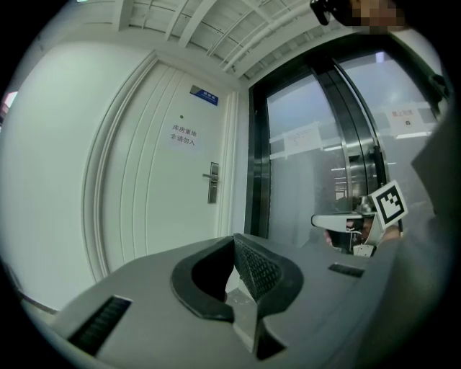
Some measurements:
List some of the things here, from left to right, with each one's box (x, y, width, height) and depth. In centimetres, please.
- white door: [102, 63, 125, 209], 69.0 cm
- white paper sign: [167, 125, 33, 26], 73.1 cm
- white paper sign: [284, 123, 38, 33], 82.8 cm

